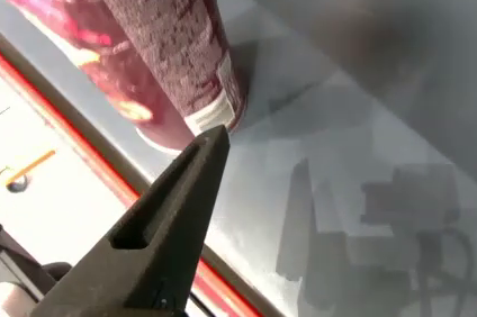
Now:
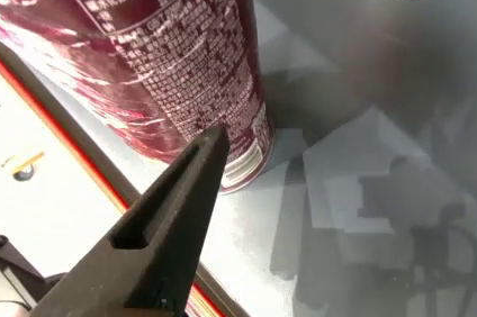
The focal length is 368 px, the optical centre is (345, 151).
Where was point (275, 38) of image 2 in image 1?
[244, 12]
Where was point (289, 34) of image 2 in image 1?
[258, 8]
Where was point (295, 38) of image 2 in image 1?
[264, 12]
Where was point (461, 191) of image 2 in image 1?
[425, 145]
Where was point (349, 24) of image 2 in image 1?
out of view
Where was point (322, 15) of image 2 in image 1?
out of view
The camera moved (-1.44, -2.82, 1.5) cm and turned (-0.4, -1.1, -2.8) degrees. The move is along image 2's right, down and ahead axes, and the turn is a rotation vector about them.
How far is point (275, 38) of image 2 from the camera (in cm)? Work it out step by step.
Match in image 1: (244, 12)
Lens distortion: small
Corrected for the turn = (244, 12) rotated by (0.4, 1.1, 2.8) degrees = (258, 5)
Shift in y = 5 - 38 = -33 px
Pixels from centre = 5 - 151 = -146 px
Depth = (focal length * move down - pixels from centre * move ahead) / shift = (368 * (-2.82) - (-146) * 1.5) / (-33) = (-1037.76 - (-219)) / (-33) = -818.76 / (-33) = 24.8 cm
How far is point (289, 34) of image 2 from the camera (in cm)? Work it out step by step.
Match in image 1: (258, 8)
Lens distortion: small
Corrected for the turn = (258, 8) rotated by (0.4, 1.1, 2.8) degrees = (272, 2)
Shift in y = 2 - 34 = -32 px
Pixels from centre = 2 - 151 = -149 px
Depth = (focal length * move down - pixels from centre * move ahead) / shift = (368 * (-2.82) - (-149) * 1.5) / (-32) = (-1037.76 - (-223.5)) / (-32) = -814.26 / (-32) = 25.4 cm
